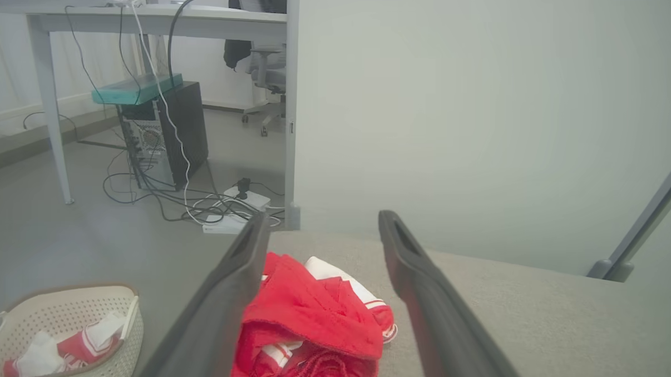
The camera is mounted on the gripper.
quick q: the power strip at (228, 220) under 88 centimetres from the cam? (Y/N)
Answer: N
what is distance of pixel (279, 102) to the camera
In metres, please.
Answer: 2.802 metres
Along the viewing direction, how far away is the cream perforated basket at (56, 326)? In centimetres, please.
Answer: 62.7 centimetres
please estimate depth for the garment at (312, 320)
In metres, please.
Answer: 0.286 metres
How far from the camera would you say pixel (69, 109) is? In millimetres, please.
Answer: 1968 millimetres
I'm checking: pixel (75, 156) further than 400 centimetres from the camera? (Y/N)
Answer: N
